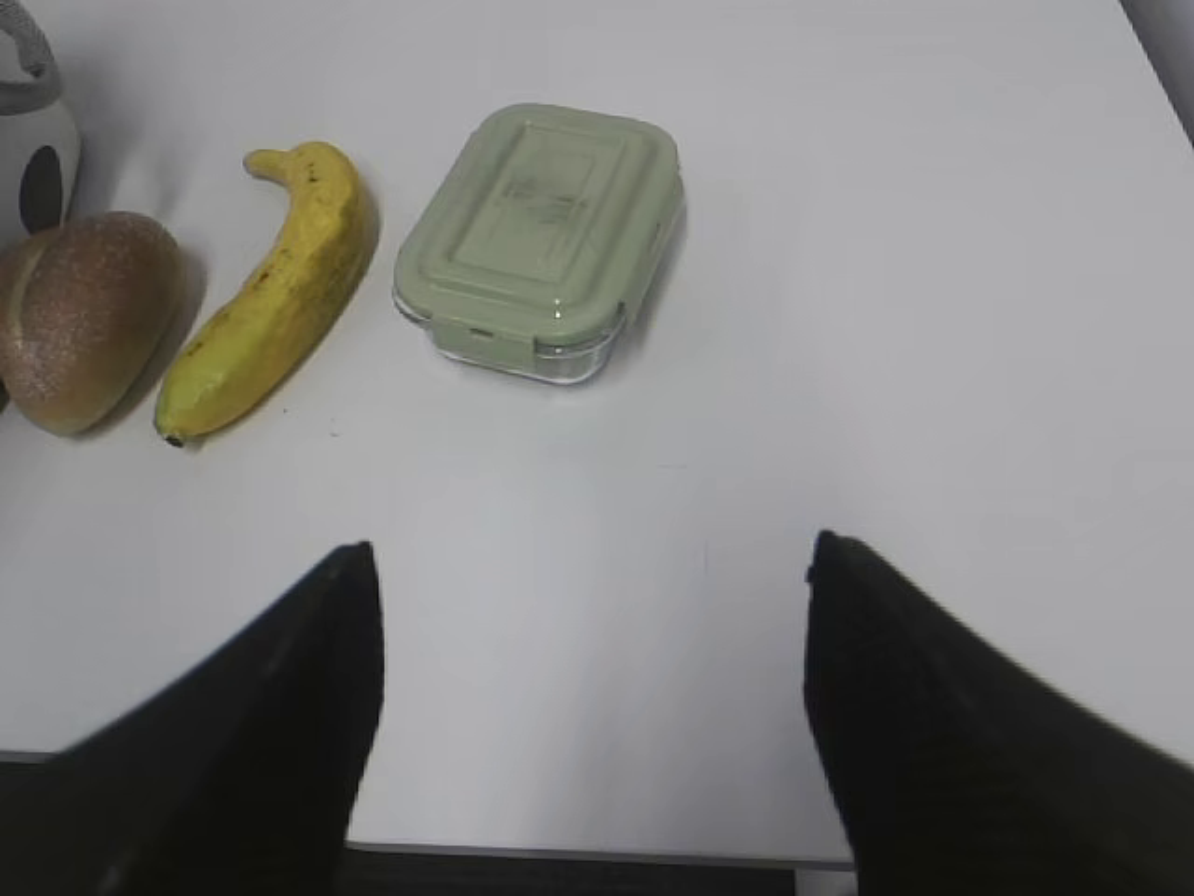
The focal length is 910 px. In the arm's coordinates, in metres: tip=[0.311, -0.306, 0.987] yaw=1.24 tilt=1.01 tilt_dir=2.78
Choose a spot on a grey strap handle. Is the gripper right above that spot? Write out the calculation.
Grey strap handle: at (23, 98)
Going straight down, the gripper lands at: (551, 859)
Gap right in the picture: about -0.242 m
Gap up in the picture: about 0.305 m
Picture right, in the arm's axes = (cos(yaw), sin(yaw)) = (cos(1.24), sin(1.24)) = (0.325, 0.946)
Picture up, in the arm's axes = (-sin(yaw), cos(yaw)) = (-0.946, 0.325)
Move = gap right * picture right + gap up * picture up = -0.242 * (0.325, 0.946) + 0.305 * (-0.946, 0.325) = (-0.367, -0.130) m
Target = tip + move = (0.311, -0.306) + (-0.367, -0.130) = (-0.056, -0.436) m
Length of the move = sqrt((-0.367)^2 + (-0.130)^2) = 0.389 m
Lined up (within 0.02 m)? 0.389 >= 0.02, so no
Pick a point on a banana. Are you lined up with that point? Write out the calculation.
Banana: at (295, 294)
Going straight down, the gripper lands at: (551, 859)
Gap right in the picture: about -0.121 m
Gap up in the picture: about 0.235 m
Picture right, in the arm's axes = (cos(yaw), sin(yaw)) = (cos(1.24), sin(1.24)) = (0.325, 0.946)
Picture up, in the arm's axes = (-sin(yaw), cos(yaw)) = (-0.946, 0.325)
Move = gap right * picture right + gap up * picture up = -0.121 * (0.325, 0.946) + 0.235 * (-0.946, 0.325) = (-0.262, -0.038) m
Target = tip + move = (0.311, -0.306) + (-0.262, -0.038) = (0.049, -0.344) m
Length of the move = sqrt((-0.262)^2 + (-0.038)^2) = 0.265 m
Lined up (within 0.02 m)? 0.265 >= 0.02, so no
